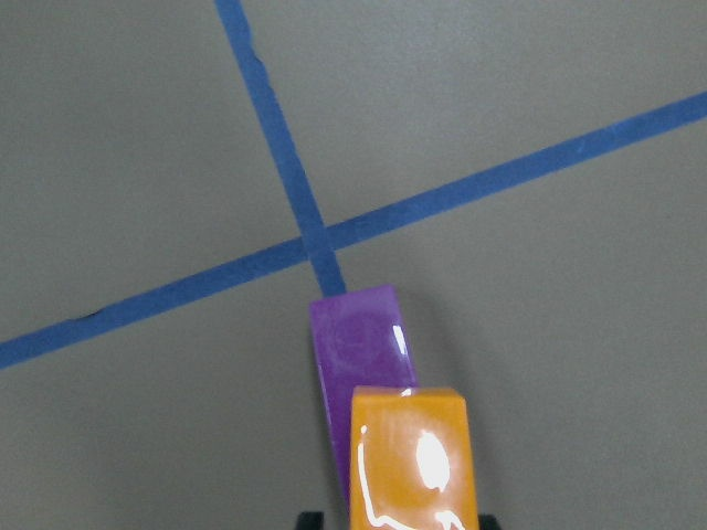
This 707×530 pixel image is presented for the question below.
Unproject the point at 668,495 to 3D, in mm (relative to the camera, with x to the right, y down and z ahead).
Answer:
(116, 86, 187)

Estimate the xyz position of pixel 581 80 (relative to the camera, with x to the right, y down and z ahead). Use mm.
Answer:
(89, -72, 200)

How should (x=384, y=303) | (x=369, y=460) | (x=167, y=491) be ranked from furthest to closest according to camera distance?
(x=167, y=491), (x=384, y=303), (x=369, y=460)

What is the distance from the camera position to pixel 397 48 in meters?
0.205

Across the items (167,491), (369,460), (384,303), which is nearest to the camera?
(369,460)

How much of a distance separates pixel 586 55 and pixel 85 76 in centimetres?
20.3

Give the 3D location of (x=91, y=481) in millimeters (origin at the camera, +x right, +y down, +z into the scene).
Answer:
(-103, 85, 198)

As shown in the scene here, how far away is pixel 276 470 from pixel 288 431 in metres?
0.016

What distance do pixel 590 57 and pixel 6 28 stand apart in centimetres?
24.1

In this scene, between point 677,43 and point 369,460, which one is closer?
point 369,460

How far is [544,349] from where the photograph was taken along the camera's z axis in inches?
7.62

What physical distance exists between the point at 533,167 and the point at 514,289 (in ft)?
0.159

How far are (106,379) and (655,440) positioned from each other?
0.211m

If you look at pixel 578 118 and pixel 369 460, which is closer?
pixel 369 460

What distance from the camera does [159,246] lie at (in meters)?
0.204

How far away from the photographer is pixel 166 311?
0.202 meters

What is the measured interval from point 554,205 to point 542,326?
0.047 m

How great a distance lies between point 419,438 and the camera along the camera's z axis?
0.443 ft

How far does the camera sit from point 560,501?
0.620 ft

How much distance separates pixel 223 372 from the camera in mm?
199

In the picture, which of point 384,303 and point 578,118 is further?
point 578,118

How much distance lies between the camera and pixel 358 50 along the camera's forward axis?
0.675 feet

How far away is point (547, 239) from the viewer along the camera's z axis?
196 mm
